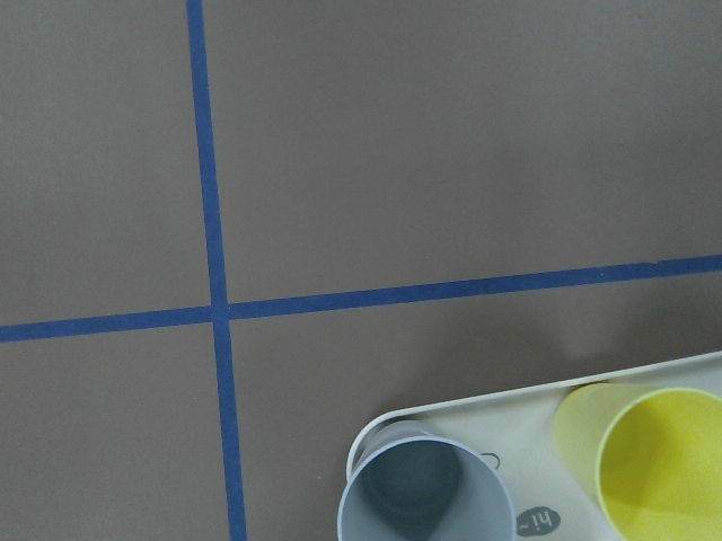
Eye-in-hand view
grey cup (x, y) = (423, 500)
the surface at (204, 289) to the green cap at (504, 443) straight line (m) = not in view
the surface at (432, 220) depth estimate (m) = 0.321
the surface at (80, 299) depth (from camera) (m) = 0.317
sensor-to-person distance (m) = not in view
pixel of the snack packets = not in frame
